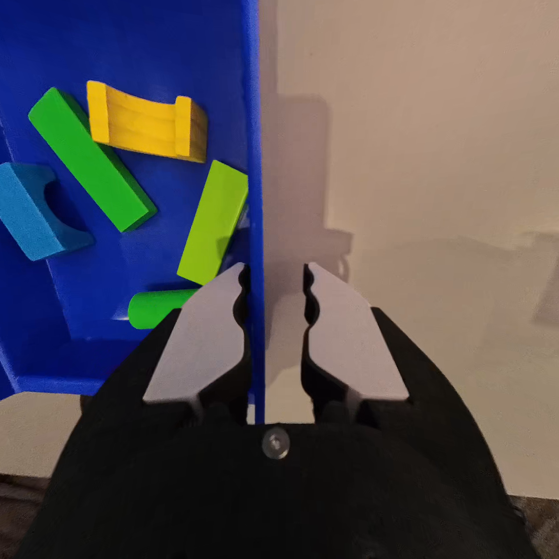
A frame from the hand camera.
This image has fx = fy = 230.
(1) Say whether the surface at (86, 16) is located less than 30 cm from the camera that shot this.
Solution: yes
(2) Range to the surface at (339, 388), in centimetres? Leave out the unit.
Solution: 6.6
(3) Compute the depth of the surface at (531, 25) in camera coordinates. (in centimetres) Leave out the unit.
Solution: 14.1
(4) Looking at this photo, is the surface at (528, 205) or the surface at (406, 32) farther from where the picture was taken?
Solution: surface at (528, 205)
